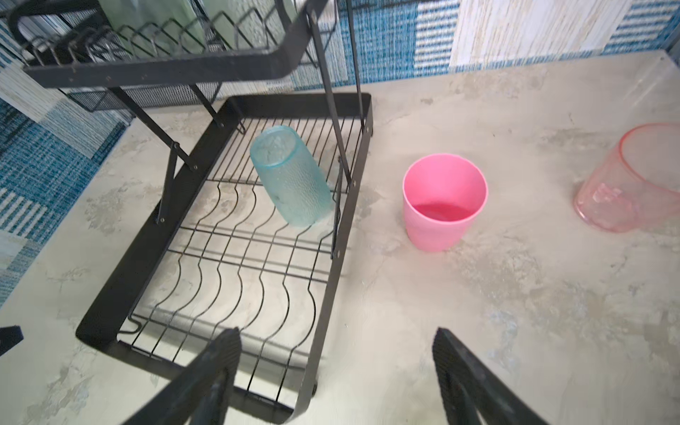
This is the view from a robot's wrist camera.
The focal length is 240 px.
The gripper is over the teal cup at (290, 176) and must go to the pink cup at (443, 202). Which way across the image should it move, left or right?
right
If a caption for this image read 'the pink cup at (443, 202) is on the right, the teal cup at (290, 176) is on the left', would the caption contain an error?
no
